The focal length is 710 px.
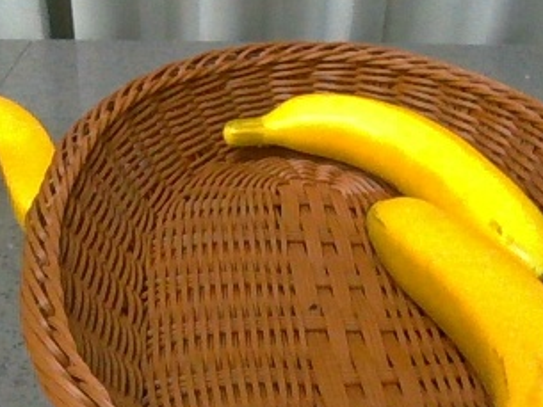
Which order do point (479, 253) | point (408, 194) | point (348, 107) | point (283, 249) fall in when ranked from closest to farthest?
point (479, 253) < point (283, 249) < point (408, 194) < point (348, 107)

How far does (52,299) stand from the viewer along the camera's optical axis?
236mm

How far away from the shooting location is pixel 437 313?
31.0 cm

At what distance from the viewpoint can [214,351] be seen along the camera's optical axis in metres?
0.299

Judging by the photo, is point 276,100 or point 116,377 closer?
point 116,377

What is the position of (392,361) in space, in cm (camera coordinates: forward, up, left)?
(30.3, -6.5, -4.9)

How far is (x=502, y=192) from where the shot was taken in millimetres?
343

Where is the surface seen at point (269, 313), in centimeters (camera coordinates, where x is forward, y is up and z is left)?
(32.1, -4.9, 0.2)

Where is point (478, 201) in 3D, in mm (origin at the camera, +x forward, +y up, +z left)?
(343, 1, -95)

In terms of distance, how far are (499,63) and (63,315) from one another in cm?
49.9

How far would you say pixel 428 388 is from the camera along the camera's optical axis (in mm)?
293

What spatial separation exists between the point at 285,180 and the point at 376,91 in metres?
0.080

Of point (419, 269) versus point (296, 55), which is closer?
point (419, 269)

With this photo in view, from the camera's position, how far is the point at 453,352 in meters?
0.309

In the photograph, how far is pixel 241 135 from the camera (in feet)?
1.334

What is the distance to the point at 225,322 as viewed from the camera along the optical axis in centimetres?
31.3

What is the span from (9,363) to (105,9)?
1.335 feet

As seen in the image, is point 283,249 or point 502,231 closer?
point 502,231

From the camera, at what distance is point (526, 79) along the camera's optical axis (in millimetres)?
594

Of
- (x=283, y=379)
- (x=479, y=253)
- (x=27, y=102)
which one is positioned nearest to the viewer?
(x=283, y=379)

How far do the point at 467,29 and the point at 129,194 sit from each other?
42.7cm

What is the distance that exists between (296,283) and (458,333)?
0.250 feet

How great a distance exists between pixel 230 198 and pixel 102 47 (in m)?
0.281
